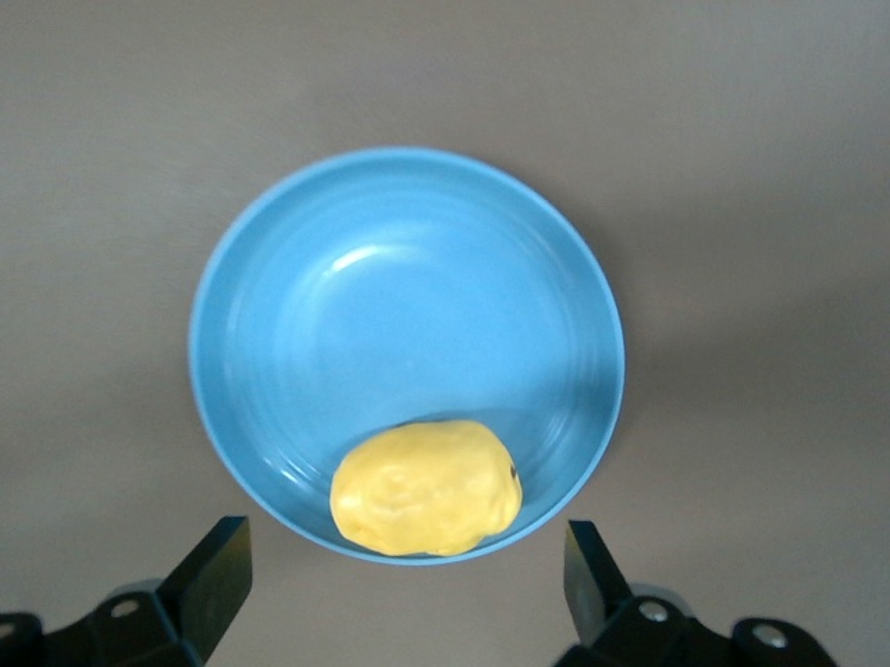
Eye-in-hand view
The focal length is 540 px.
How much more forward travel do the fingers need to be level with the blue plate at <399, 285>? Round it. Say it as you would aloud. Answer: ten centimetres
Say the move that gets the fingers lined up with the blue plate at <399, 285>. Round it. Say it as you would aloud. Answer: left one centimetre, then up seven centimetres
